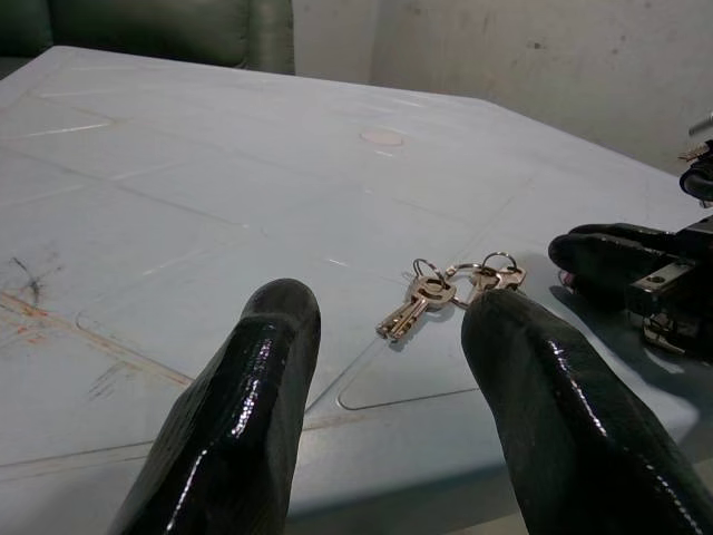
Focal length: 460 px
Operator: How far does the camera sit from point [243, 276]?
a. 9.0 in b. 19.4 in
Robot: a
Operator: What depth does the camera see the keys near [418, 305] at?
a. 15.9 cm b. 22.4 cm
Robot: b
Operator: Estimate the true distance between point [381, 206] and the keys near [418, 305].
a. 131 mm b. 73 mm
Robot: a
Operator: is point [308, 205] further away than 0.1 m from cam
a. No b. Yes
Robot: b
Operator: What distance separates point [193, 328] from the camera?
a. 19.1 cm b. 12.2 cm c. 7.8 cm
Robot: a
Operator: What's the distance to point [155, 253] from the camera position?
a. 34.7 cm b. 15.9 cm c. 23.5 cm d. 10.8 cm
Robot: c
